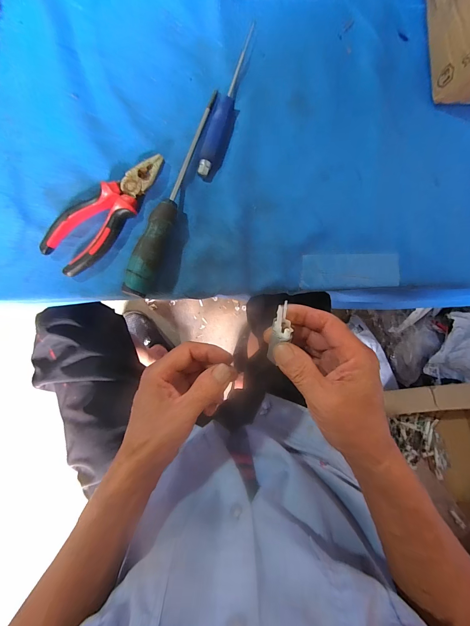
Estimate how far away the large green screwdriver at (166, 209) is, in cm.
30.4
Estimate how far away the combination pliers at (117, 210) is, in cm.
30.4
